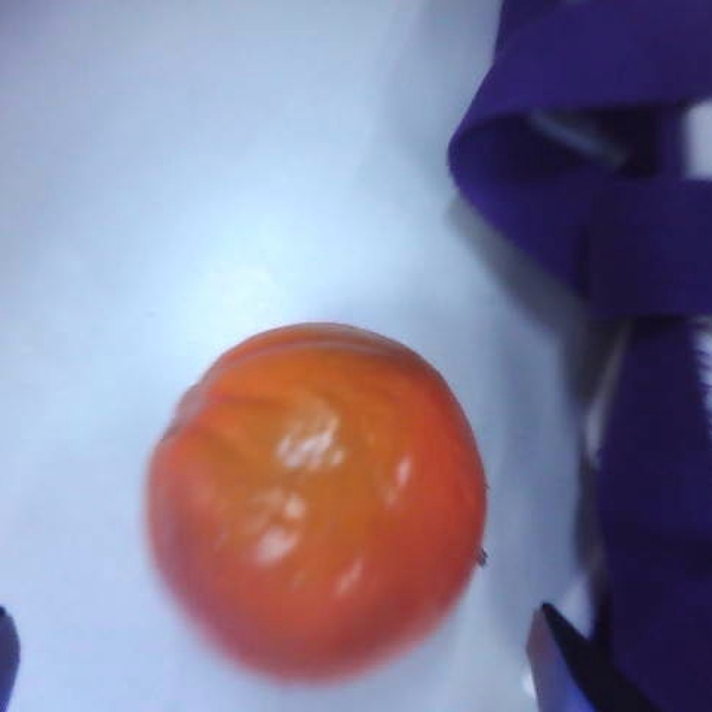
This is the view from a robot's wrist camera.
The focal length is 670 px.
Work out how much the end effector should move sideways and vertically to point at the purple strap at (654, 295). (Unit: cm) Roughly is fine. Right: 9 centimetres, up: 1 centimetre
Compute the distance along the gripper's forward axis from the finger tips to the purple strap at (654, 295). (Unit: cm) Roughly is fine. Roughly 9 centimetres
